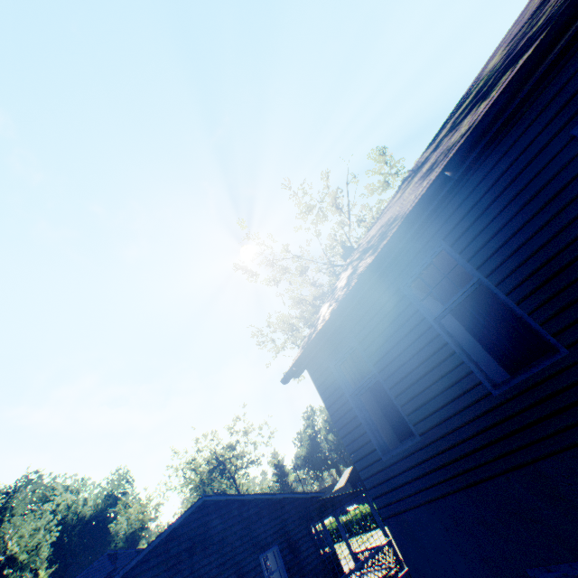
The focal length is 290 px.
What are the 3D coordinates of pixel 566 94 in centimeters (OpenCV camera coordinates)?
(318, -223, 331)

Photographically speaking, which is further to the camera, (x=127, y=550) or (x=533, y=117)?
(x=127, y=550)

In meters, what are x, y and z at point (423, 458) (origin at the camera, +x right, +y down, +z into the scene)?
(2.20, 2.78, 4.75)

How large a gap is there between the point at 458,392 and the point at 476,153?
3.40 m

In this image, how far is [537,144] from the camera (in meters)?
3.52

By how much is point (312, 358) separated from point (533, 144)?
5.40m

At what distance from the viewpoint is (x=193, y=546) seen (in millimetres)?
12852

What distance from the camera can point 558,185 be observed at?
337 cm

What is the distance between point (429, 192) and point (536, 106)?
1451mm

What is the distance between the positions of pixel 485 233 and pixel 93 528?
102 metres

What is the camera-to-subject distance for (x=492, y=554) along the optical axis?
3.95m

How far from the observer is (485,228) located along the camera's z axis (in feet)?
13.1

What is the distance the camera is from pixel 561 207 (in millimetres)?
3354

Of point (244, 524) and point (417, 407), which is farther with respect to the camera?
point (244, 524)

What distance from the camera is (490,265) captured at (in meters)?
3.94

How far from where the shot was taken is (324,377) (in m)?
6.67

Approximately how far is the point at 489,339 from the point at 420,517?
125 inches

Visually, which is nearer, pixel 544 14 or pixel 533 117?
pixel 533 117

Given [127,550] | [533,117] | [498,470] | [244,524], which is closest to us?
[533,117]

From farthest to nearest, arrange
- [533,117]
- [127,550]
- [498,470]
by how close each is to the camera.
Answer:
[127,550]
[498,470]
[533,117]

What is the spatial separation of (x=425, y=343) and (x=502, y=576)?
314 cm

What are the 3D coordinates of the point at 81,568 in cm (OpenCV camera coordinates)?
(-4904, 6613, 6838)

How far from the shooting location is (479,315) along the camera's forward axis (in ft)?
14.4
